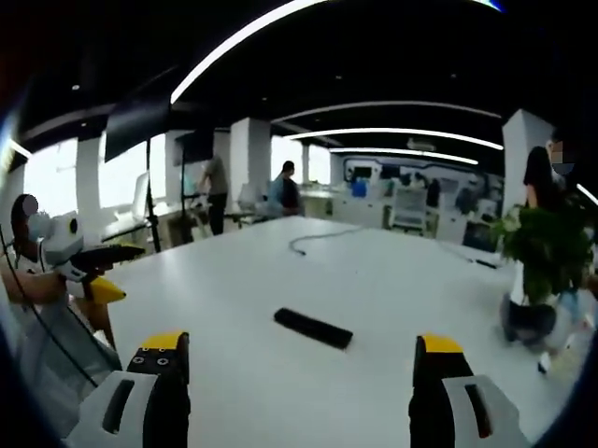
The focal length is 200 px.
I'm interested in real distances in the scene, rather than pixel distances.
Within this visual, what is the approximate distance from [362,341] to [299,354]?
110mm

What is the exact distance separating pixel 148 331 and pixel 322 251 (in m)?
0.60

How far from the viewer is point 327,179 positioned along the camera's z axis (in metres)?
5.15

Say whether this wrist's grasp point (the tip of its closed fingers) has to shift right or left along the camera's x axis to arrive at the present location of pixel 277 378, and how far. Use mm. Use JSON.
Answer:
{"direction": "left", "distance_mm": 43}

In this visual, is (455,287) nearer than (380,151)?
Yes

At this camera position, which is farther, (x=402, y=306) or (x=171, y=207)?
(x=171, y=207)

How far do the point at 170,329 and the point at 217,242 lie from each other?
21.49 inches

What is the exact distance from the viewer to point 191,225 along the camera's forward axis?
2.06 m

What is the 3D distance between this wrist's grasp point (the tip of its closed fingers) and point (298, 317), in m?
0.24

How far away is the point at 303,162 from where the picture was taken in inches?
203.54

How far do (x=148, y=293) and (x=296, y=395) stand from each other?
0.44 m

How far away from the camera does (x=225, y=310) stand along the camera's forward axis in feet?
1.24

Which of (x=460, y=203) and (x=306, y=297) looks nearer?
(x=306, y=297)

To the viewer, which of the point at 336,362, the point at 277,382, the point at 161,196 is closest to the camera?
the point at 277,382

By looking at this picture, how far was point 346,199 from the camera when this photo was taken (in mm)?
2746

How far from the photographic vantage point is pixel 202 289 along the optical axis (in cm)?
44.2

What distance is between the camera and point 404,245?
0.78 meters

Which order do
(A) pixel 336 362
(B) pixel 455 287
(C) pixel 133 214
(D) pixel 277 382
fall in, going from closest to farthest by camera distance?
1. (D) pixel 277 382
2. (A) pixel 336 362
3. (B) pixel 455 287
4. (C) pixel 133 214

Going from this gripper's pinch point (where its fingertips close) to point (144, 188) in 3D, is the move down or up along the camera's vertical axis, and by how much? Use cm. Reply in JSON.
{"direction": "up", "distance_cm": 31.7}

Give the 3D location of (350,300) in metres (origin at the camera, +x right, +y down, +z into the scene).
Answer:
(0.115, 0.135, 0.420)

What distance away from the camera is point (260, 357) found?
266 millimetres

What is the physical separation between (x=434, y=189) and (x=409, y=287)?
296.3 cm

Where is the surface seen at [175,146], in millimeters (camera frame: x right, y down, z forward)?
(-1248, -947, 1529)

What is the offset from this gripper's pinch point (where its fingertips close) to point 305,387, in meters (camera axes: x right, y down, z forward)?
(-0.004, 0.145, 0.086)

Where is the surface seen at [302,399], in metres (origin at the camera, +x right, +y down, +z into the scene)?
(0.003, 0.206, 0.196)

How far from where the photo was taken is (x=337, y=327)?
0.32 meters

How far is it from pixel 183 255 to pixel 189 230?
1637mm
